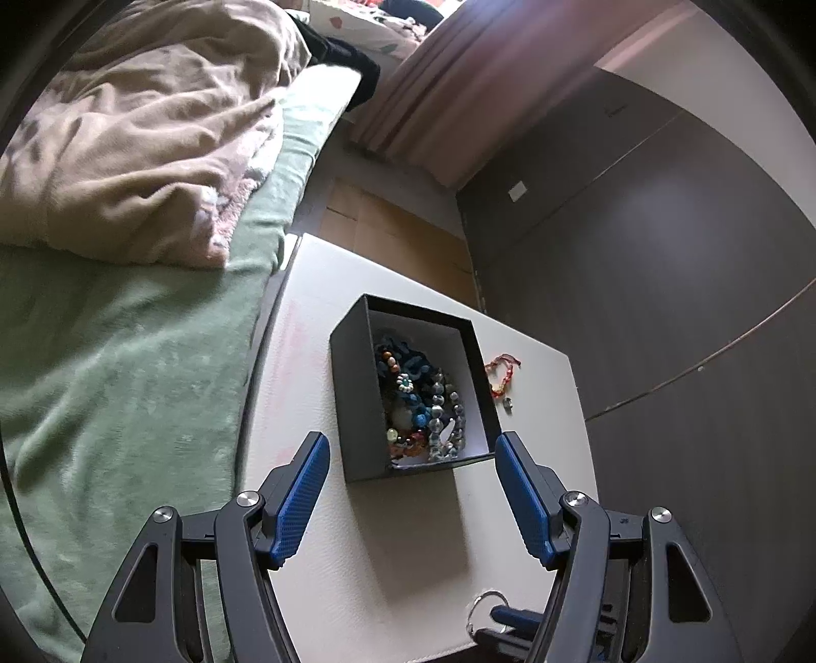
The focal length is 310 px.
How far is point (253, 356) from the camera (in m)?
0.219
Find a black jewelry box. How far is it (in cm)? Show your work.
Position in the image: (446, 339)
Endpoints: (334, 391), (484, 372)
Span in pixels = √((484 − 334)² + (391 − 372)²) = 151 px
True span ≈ 11.7 cm
Distance from the camera = focal length × true span / span in pixels = 310 × 11.7 / 151 = 24.0 cm
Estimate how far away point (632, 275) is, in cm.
70.8
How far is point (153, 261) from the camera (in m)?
0.172
